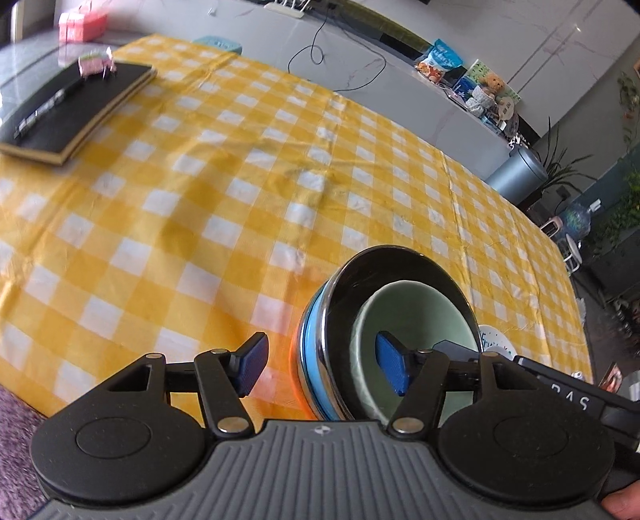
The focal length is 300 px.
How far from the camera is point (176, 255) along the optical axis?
216 mm

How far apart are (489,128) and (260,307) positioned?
5.762ft

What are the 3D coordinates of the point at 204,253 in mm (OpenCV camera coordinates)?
(-94, -11, 229)

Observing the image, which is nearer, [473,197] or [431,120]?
[473,197]

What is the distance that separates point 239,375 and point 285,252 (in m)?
0.171

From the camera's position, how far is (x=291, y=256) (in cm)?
26.4

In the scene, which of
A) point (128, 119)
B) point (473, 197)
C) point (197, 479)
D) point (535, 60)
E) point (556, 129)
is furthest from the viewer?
point (556, 129)

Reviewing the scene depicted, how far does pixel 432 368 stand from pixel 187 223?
22.0 cm

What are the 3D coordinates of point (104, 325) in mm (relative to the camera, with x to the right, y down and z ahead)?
(-152, 41, 167)

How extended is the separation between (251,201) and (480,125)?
160.6 centimetres

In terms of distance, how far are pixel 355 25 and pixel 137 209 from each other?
1660mm

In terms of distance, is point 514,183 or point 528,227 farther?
point 514,183

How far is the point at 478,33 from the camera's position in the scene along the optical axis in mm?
1082

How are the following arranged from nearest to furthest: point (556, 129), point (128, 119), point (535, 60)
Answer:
1. point (128, 119)
2. point (535, 60)
3. point (556, 129)

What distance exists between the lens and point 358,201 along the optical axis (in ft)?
1.122

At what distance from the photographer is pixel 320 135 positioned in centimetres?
38.1

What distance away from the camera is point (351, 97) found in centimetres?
136.0

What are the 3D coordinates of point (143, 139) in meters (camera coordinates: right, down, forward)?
(-0.188, -0.136, 0.255)

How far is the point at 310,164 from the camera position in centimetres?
34.0

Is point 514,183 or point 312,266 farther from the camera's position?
point 514,183

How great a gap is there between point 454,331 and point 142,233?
0.794ft

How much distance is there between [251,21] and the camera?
1.043 m

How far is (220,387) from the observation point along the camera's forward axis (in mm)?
77
